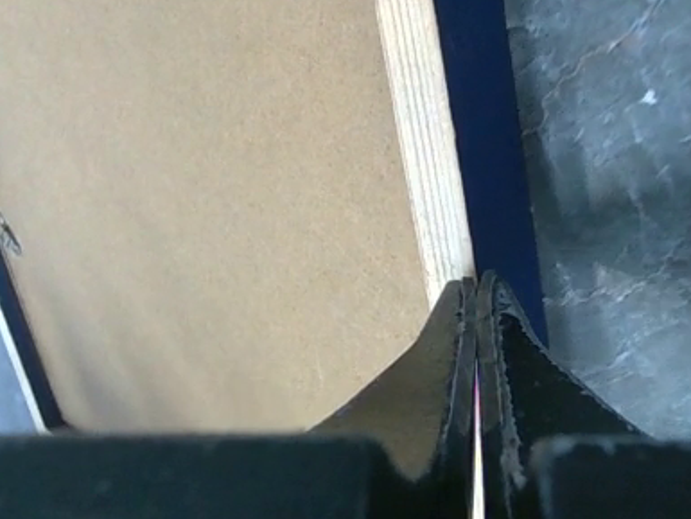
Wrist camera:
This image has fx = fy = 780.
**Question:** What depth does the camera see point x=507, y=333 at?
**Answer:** 11.0 cm

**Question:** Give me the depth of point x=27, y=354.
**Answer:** 46.4 cm

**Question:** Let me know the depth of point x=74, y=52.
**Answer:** 27.9 cm

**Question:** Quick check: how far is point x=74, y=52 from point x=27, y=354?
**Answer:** 23.5 cm

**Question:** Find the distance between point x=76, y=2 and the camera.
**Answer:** 26.3 cm

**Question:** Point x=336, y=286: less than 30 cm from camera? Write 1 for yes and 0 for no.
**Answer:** 1

